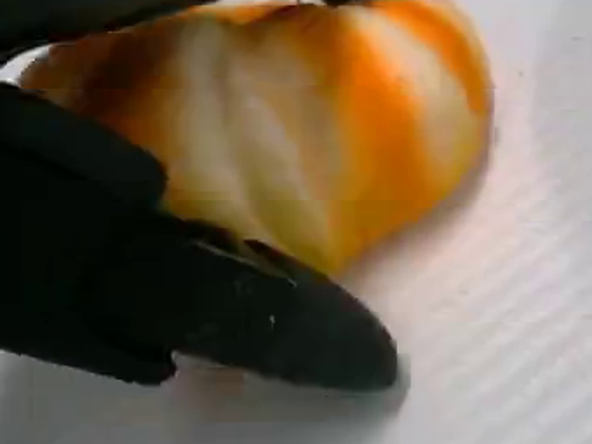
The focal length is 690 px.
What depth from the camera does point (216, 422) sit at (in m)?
0.143

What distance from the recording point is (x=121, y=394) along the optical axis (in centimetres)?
15.6

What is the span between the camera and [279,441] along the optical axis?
0.137m

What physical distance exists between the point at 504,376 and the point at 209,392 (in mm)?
60

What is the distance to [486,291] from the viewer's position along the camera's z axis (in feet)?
0.466

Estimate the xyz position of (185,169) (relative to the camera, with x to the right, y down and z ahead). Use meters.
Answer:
(-0.020, -0.010, 0.123)

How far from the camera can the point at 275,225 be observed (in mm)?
131

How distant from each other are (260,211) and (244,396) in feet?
0.136

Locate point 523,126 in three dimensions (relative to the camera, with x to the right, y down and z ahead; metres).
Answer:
(0.054, -0.023, 0.163)

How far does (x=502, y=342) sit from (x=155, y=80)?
0.082 metres

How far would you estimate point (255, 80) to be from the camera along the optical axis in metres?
0.130

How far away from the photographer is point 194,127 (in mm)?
124

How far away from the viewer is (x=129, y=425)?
0.492ft

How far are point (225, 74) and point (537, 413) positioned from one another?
0.272 feet

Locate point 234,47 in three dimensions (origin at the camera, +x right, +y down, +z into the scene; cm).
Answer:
(-1.2, -3.4, 13.0)

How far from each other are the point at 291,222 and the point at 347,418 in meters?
0.040

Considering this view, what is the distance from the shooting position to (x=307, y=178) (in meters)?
0.132
